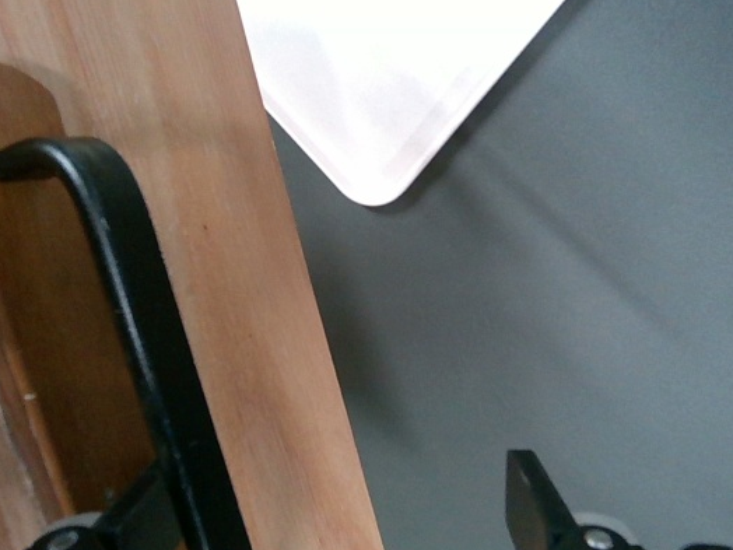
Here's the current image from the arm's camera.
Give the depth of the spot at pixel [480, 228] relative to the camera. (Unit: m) 0.344 meters
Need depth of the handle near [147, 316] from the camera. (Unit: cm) 10.8 centimeters
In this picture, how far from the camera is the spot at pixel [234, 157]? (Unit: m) 0.189 meters
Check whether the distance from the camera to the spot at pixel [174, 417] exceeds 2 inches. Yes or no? Yes
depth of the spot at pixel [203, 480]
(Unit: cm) 11.4 centimeters
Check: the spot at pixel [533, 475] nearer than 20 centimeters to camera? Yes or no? Yes
